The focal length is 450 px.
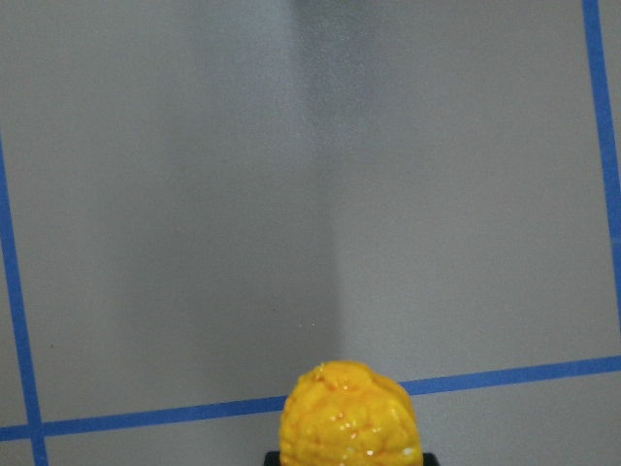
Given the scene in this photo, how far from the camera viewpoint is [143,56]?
30.0cm

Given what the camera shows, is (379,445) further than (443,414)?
No

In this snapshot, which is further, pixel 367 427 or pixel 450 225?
pixel 450 225

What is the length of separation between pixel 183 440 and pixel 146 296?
0.103 m

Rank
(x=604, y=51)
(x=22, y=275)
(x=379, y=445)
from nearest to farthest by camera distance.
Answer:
1. (x=379, y=445)
2. (x=604, y=51)
3. (x=22, y=275)

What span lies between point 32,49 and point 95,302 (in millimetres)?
178

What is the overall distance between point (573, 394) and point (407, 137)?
203mm

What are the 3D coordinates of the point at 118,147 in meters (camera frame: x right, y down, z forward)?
(-0.130, -0.057, 0.303)

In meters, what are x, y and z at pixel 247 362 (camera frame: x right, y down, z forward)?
(-0.043, 0.089, 0.305)

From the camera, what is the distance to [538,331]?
295 mm

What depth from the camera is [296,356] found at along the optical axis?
0.996ft

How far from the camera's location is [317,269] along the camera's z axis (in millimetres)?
300

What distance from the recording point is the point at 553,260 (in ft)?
0.959

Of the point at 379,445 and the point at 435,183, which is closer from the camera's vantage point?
the point at 379,445

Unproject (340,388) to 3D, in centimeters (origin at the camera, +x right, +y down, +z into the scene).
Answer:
(1.0, 5.2, 14.9)

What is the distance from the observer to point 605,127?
0.942 feet

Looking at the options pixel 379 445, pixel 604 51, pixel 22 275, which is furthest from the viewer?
pixel 22 275

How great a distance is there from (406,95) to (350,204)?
7.9 cm

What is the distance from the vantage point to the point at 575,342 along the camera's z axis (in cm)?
29.4

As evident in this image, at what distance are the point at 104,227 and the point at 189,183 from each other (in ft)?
0.219

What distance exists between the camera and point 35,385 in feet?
1.027

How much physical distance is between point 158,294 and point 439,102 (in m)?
0.227

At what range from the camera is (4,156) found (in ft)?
1.009
